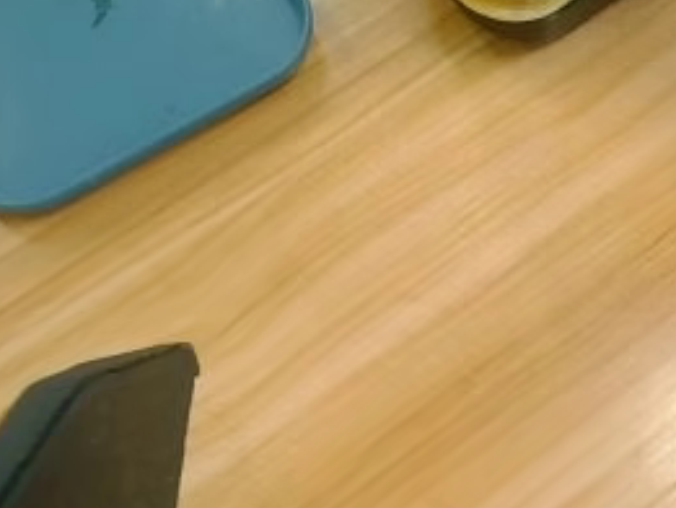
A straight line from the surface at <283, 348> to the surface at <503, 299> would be 3.7 inches long.
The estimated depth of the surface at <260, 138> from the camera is 14.4 inches.
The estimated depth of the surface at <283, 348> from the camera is 12.9 inches.
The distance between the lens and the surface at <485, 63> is 14.5 inches.
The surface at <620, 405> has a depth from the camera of 11.7 inches.
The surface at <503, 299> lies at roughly 12.7 inches from the camera.
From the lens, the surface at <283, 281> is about 13.3 inches away.
